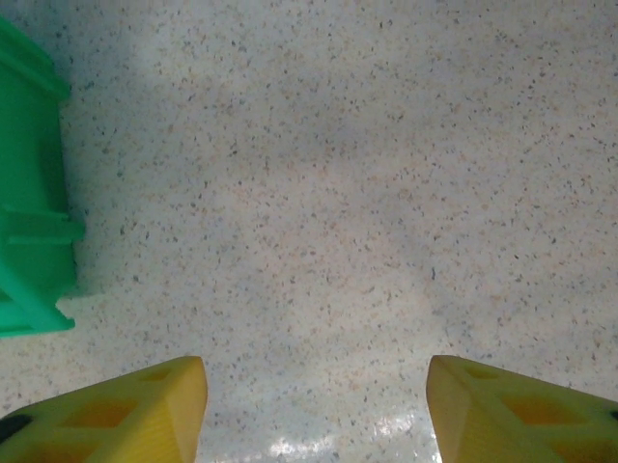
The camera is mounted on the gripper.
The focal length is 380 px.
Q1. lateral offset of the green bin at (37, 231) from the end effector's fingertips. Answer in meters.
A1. left by 0.139 m

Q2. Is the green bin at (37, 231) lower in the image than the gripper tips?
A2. no

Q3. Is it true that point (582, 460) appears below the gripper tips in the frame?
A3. yes

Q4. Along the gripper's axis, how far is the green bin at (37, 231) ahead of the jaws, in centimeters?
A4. about 10.0 cm

